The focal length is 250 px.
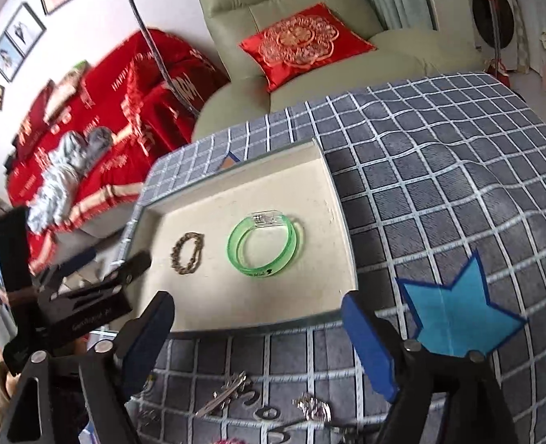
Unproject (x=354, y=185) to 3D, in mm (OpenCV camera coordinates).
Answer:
(92, -41, 270)

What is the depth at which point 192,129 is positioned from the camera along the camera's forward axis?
845 millimetres

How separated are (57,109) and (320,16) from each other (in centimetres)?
171.8

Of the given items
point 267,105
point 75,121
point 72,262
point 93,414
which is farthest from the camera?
point 75,121

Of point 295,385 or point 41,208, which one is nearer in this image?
point 295,385

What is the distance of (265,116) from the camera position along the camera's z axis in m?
0.444

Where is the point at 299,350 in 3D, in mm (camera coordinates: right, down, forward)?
(23, 107, 191)

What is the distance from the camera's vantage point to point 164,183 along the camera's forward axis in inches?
17.89

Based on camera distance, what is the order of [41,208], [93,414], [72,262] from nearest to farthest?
[93,414]
[72,262]
[41,208]

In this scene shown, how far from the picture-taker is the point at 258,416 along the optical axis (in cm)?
16.5

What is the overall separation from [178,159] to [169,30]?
1351mm

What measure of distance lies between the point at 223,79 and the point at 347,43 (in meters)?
0.951

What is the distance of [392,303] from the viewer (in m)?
0.183

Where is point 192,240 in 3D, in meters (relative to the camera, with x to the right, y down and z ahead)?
(-0.105, 0.024, 0.317)

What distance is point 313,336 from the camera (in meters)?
0.193

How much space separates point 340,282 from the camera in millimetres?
212

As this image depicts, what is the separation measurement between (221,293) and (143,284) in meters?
0.138

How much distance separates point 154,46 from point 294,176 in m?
0.732

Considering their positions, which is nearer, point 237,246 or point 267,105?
point 237,246

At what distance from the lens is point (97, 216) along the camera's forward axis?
1.120m

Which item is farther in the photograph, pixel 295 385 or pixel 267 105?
pixel 267 105

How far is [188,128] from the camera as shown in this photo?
33.02 inches

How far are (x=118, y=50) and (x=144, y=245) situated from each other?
148.6 centimetres
